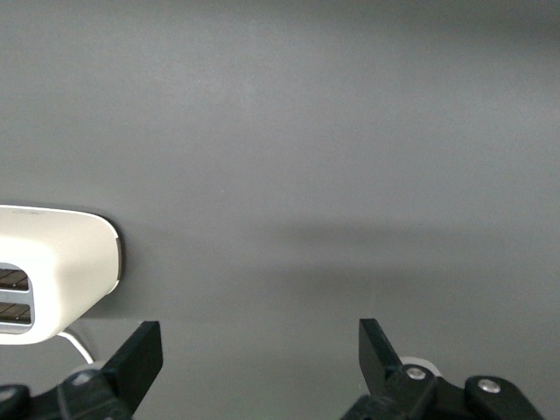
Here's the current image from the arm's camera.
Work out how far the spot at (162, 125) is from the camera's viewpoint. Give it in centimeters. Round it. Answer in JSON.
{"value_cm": 49}

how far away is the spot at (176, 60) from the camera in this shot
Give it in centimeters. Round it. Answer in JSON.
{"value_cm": 48}

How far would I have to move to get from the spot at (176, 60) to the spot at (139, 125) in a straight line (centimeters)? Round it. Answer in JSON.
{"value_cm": 11}

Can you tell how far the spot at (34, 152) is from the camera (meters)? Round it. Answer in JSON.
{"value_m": 0.50}

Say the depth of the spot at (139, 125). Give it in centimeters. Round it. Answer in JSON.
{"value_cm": 49}

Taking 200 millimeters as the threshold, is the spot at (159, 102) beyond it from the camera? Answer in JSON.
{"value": true}

